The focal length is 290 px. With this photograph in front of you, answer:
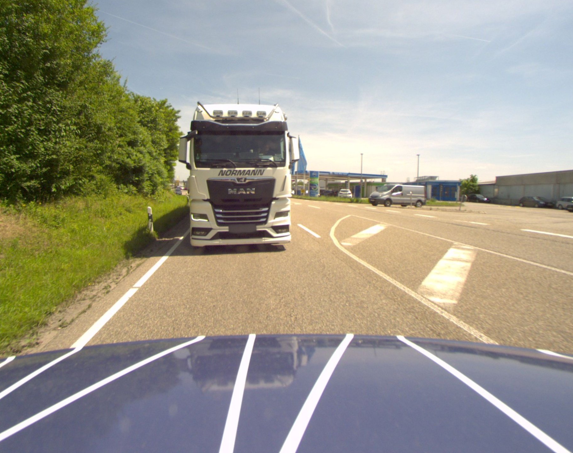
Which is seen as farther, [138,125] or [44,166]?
[138,125]

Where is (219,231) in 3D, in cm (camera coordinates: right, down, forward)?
(-154, 10, 645)

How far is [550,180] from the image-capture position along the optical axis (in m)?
41.3

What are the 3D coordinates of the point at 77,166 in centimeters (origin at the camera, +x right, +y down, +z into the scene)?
(-804, -226, 1000)

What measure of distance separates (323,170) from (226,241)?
58.0 meters

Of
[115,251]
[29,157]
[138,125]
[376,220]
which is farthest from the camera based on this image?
[138,125]

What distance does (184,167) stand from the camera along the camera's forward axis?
6.53 metres

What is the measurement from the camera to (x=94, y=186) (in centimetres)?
1273

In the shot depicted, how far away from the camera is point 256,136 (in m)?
6.37

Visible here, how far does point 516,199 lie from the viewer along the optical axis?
47.9 meters

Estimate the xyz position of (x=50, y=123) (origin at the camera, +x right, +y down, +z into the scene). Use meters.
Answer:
(-7.15, -3.06, 7.60)

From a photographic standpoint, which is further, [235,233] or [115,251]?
[115,251]

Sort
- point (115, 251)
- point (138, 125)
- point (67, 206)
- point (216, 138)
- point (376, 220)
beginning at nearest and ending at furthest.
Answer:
point (216, 138) < point (115, 251) < point (67, 206) < point (376, 220) < point (138, 125)

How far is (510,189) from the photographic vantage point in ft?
162

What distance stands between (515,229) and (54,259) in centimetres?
1367

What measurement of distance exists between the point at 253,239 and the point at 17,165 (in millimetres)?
7196

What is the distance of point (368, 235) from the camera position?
9393 mm

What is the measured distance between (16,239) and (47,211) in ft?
6.01

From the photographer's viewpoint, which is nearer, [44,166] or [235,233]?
[235,233]

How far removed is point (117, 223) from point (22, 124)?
211 inches

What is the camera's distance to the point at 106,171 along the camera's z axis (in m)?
15.2

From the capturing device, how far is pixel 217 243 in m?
6.54

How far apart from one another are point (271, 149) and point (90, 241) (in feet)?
20.2
